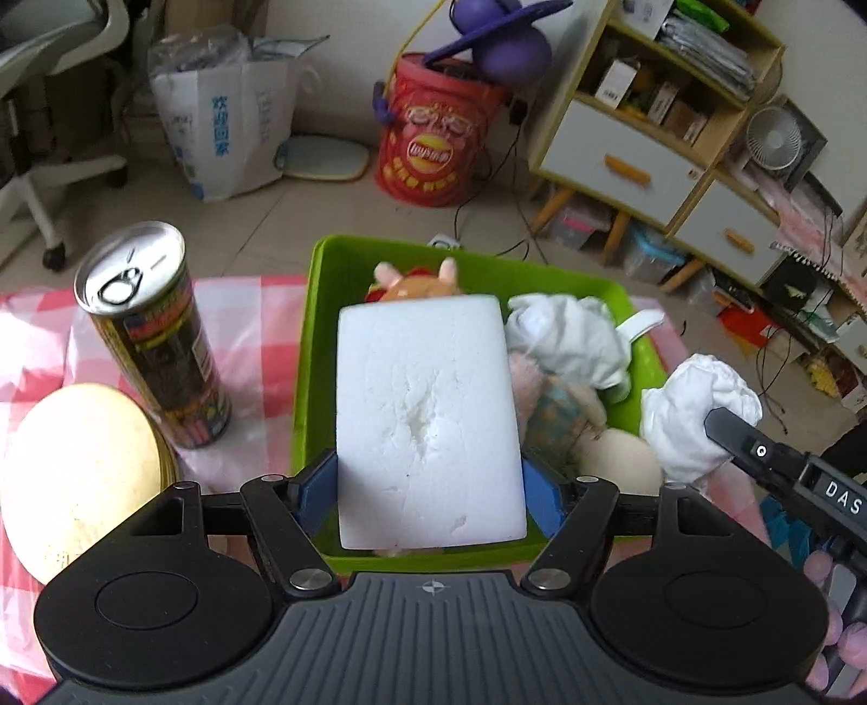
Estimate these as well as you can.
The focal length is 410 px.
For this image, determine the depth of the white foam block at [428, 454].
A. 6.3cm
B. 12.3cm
B

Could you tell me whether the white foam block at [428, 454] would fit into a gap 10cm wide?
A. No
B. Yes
B

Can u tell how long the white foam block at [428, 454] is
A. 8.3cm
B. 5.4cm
A

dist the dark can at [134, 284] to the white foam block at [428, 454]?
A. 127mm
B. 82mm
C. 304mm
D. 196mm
A

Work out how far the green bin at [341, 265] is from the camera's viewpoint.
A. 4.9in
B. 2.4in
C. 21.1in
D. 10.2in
D

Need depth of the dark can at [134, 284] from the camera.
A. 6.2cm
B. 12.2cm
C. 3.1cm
B

